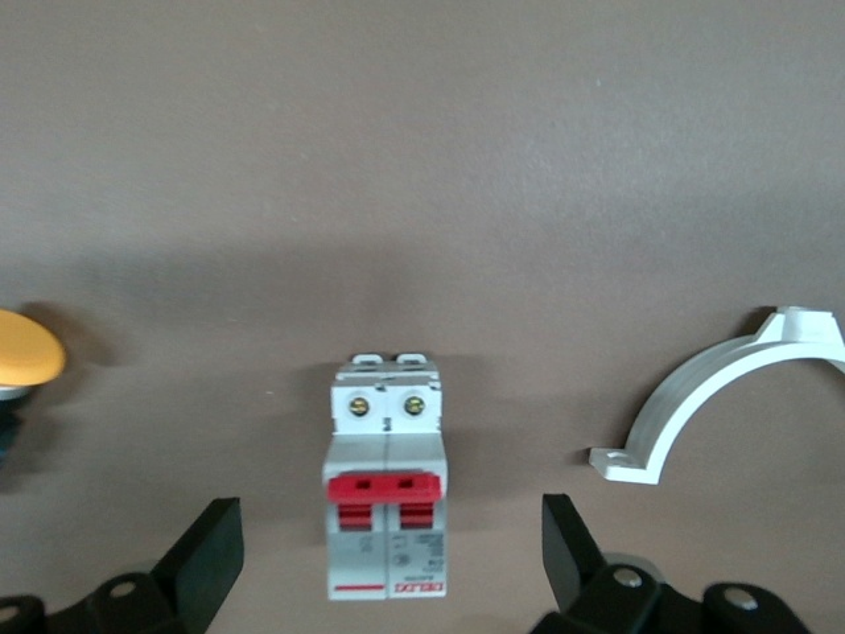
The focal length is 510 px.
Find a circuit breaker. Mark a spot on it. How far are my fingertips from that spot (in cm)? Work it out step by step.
Where the fingertips would meet: pixel (392, 505), depth ≈ 16.4 cm
Circuit breaker: pixel (384, 494), depth ≈ 14.1 cm
Ahead = object depth − fingertip depth = 14.1 − 16.4 = -2.3 cm
Right of the fingertips ≈ 0.0 cm
Down from the fingertips ≈ -1.1 cm
Straight-line distance = √(ahead² + right² + down²) = √((-2.3)² + 0.0² + (-1.1)²) = 2.5 cm
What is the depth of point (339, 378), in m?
0.177
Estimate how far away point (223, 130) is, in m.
0.188
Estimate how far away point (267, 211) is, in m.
0.194
